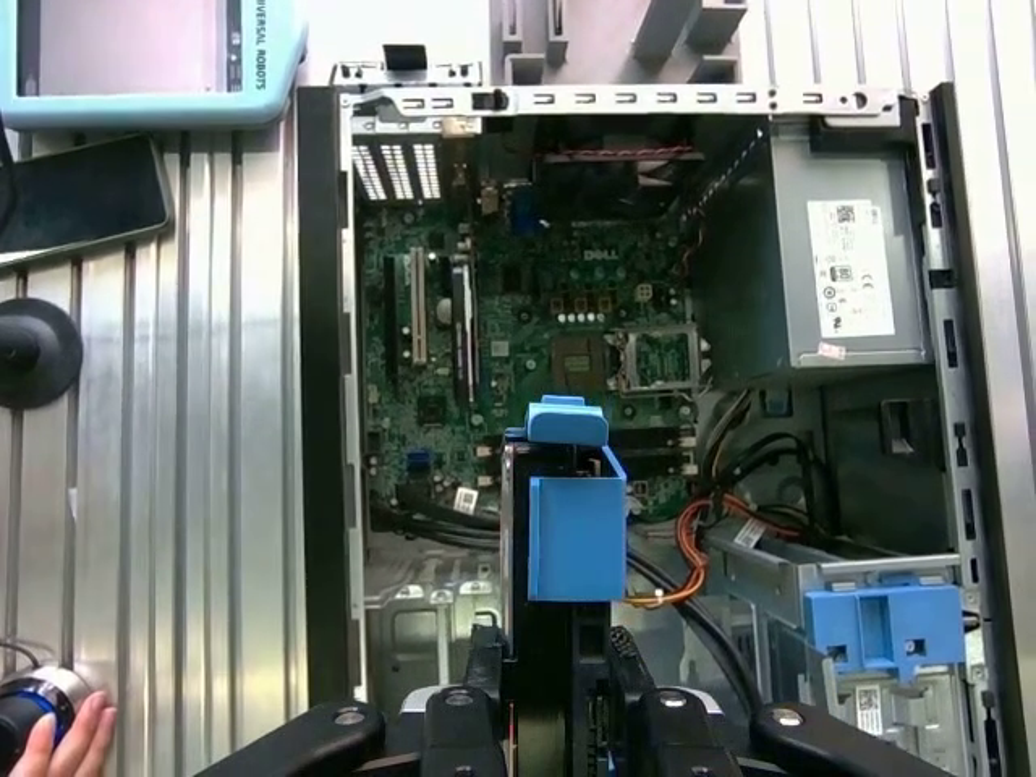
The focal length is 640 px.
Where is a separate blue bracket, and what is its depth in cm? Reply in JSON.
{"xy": [577, 513], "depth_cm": 13.2}
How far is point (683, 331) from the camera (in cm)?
46.4
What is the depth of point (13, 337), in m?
0.444
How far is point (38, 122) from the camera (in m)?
0.465
